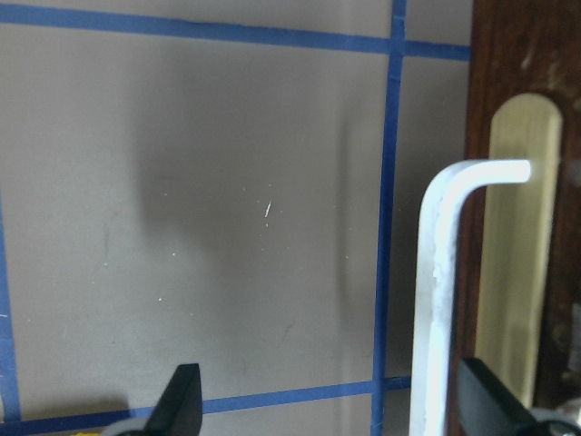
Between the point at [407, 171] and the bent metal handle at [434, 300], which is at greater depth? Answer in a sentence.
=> The farther one is the point at [407, 171].
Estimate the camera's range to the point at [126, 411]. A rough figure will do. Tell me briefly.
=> Maybe 27 centimetres.
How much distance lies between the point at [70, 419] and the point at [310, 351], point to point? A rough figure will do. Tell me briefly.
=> About 16 centimetres.
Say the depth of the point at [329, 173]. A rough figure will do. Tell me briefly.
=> Maybe 28 centimetres.
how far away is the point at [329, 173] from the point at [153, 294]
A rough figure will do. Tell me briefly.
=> Close to 14 centimetres.
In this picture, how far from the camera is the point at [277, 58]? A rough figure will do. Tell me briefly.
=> Looks like 26 centimetres.
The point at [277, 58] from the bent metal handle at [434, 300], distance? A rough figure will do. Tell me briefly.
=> Best guess: 18 centimetres.
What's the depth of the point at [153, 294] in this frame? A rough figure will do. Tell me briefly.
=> Roughly 26 centimetres.
